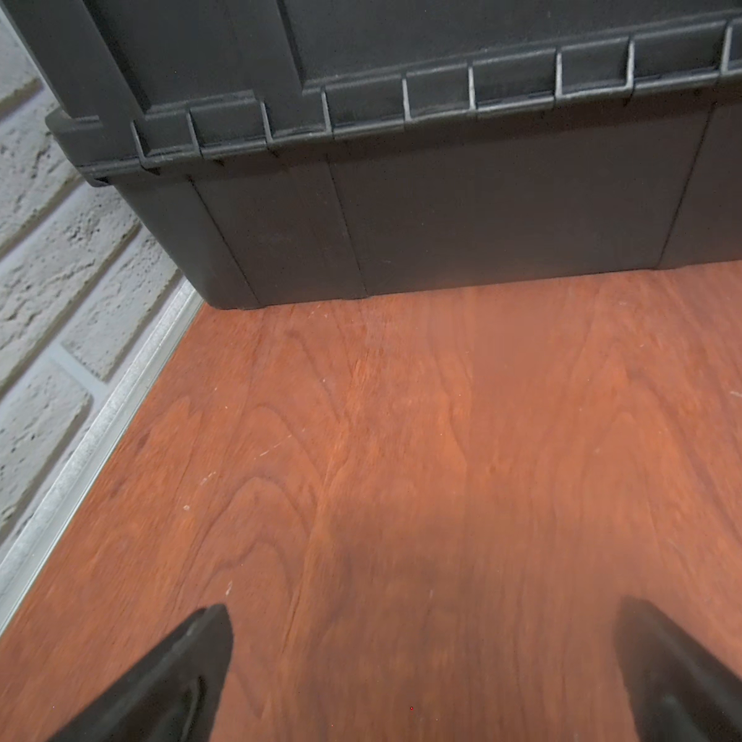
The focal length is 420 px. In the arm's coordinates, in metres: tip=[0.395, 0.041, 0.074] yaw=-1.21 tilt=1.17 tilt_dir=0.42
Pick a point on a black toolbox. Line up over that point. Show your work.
Black toolbox: at (483, 162)
Spot straight below the gripper: (456, 663)
Gap right in the image ≈ 0.028 m
Gap up in the image ≈ 0.170 m
Image right, in the arm's axes = (cos(yaw), sin(yaw)) = (cos(-1.21), sin(-1.21)) = (0.353, -0.936)
Image up, in the arm's axes = (-sin(yaw), cos(yaw)) = (0.936, 0.353)
Move = gap right × image right + gap up × image up = 0.028 × (0.353, -0.936) + 0.170 × (0.936, 0.353) = (0.169, 0.034) m
New position = tip + move = (0.395, 0.041) + (0.169, 0.034) = (0.564, 0.075) m
Length of the move = √(0.169² + 0.034²) = 0.172 m
Lined up before moving (within 0.02 m)? 0.172 ≥ 0.02, so no
